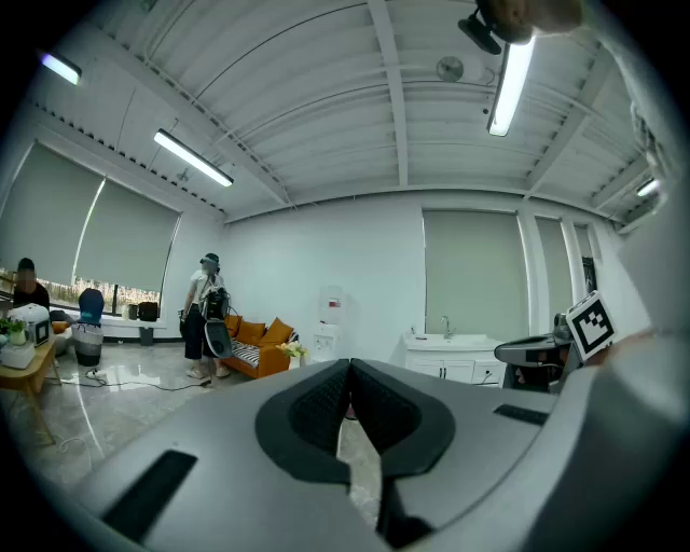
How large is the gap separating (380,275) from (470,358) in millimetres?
1338

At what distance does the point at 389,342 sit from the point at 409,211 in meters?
1.732

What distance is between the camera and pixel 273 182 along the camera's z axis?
218.9 cm

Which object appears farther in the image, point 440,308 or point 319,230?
point 319,230

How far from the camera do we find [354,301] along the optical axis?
81.72 inches

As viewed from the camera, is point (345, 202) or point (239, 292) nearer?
point (345, 202)

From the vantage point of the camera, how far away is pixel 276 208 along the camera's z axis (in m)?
2.677

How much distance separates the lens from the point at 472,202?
6.022ft

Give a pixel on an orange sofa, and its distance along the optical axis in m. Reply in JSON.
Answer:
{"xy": [258, 342], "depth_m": 2.127}

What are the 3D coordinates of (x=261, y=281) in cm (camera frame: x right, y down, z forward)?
(-150.8, 5.8, 261.1)

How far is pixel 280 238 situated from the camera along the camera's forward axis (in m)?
2.657

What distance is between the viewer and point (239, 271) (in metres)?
2.847

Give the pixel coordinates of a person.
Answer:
(199, 321)

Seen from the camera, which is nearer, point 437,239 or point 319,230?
point 437,239

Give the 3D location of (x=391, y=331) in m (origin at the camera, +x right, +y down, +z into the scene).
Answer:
(0.510, 0.633, 1.864)

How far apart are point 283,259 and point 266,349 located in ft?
4.810

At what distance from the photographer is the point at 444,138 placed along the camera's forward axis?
4.255 feet

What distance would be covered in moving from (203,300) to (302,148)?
7.074 ft

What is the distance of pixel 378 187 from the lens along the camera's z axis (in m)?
2.106
